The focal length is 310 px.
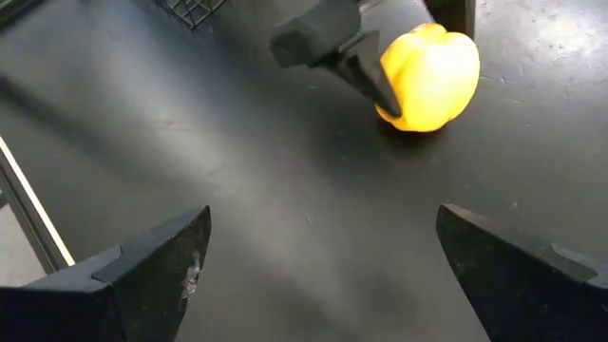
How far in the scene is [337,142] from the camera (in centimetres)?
30.6

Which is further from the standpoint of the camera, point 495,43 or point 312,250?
point 495,43

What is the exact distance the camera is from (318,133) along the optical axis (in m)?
0.313

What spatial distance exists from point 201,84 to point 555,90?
362 mm

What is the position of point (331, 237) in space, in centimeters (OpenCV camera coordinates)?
(2.2, 5.8, 27.6)

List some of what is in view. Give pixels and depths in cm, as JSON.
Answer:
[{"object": "pepper", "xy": [429, 77], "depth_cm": 23.6}]

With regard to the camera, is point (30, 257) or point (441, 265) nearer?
point (441, 265)

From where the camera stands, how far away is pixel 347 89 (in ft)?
1.068

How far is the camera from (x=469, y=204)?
26.9 cm

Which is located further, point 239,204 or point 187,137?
point 187,137

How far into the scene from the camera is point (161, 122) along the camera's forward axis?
1.134 ft

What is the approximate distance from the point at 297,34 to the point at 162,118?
8.75 inches

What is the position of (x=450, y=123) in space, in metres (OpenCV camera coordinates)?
(0.138, -0.046, 0.297)

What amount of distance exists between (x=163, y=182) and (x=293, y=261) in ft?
0.515

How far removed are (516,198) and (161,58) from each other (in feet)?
1.340

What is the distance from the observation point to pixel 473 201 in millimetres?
269

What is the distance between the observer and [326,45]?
188mm

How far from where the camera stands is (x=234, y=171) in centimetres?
31.1
